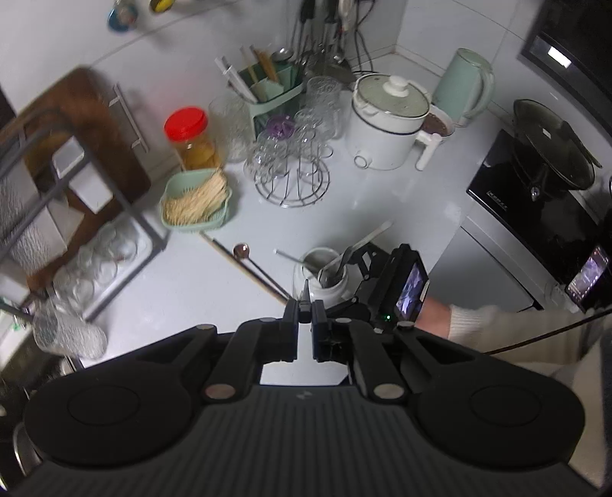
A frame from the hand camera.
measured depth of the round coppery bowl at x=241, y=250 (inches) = 22
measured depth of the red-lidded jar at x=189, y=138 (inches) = 20
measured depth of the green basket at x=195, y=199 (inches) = 21
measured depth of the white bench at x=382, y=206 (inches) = 25
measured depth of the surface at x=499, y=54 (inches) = 27
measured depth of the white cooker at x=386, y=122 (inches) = 21
